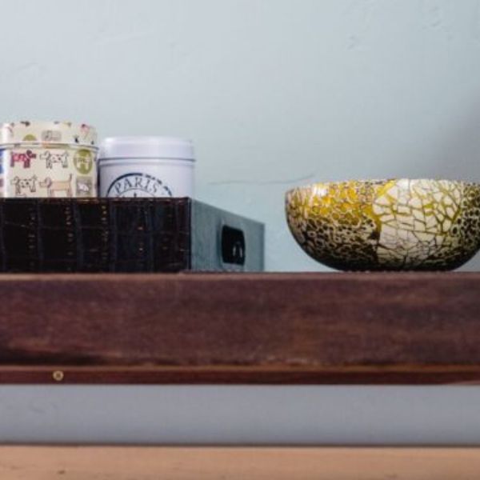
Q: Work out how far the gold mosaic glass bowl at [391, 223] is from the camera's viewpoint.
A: 1068 mm
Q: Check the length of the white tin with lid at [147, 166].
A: 66 mm
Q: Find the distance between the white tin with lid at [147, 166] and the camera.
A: 1121 mm
